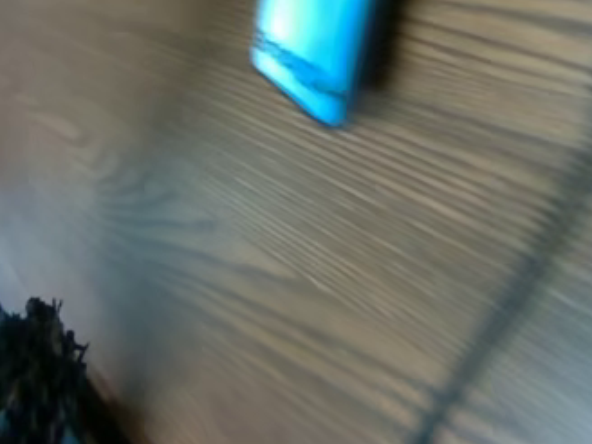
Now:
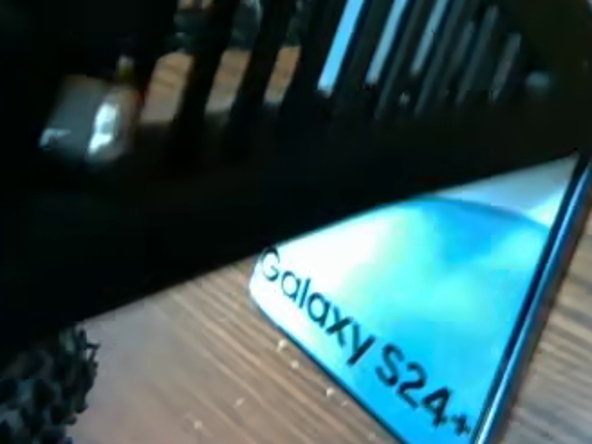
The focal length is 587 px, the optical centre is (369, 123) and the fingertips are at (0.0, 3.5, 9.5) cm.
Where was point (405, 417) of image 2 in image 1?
[314, 100]
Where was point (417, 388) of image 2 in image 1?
[319, 82]
